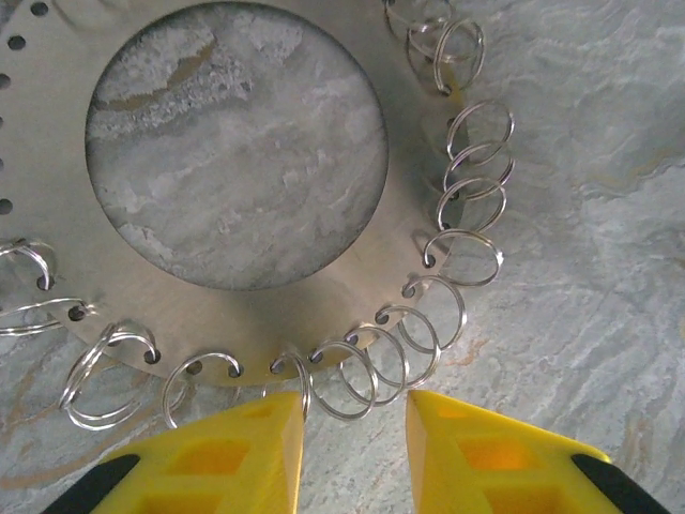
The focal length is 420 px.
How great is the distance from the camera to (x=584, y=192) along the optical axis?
14.6 centimetres

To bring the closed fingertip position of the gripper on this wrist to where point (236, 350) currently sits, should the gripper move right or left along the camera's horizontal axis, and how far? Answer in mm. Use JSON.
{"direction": "left", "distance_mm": 33}

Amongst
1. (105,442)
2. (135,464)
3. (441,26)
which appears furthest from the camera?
(441,26)

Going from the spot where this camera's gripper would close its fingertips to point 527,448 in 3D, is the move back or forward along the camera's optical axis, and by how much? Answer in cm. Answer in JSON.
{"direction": "back", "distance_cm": 2.6}

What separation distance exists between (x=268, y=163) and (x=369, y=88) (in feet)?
0.13

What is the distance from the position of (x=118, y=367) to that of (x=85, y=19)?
0.10m

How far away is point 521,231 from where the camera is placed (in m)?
0.14

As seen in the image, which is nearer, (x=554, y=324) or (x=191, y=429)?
(x=191, y=429)

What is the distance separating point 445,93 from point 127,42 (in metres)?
0.10

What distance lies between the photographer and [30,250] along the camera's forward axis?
0.11 metres

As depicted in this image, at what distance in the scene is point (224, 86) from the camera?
125 mm

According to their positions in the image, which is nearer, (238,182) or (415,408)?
(415,408)

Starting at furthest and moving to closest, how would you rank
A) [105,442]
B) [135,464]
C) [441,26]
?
1. [441,26]
2. [105,442]
3. [135,464]

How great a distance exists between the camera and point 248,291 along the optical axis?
12.2 cm

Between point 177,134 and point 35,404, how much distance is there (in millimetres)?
83

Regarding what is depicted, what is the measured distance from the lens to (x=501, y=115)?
0.465 ft

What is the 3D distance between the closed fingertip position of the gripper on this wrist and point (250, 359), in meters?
0.04

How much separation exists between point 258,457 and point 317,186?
8.3cm

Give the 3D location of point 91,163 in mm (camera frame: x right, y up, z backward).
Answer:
(-72, 27, -117)

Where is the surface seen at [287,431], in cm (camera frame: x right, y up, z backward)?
(-1.1, -3.0, -7.3)

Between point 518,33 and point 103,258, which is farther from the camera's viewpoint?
point 518,33

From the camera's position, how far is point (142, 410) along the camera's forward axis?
116 millimetres

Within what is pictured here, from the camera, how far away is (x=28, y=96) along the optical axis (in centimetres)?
11.4

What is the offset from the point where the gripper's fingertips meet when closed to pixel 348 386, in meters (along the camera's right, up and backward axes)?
(-0.001, -0.004, -0.034)

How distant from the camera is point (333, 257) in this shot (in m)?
0.13

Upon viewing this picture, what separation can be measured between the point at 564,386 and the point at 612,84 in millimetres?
109

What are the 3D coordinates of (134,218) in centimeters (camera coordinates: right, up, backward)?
(-6.0, 1.1, -11.8)
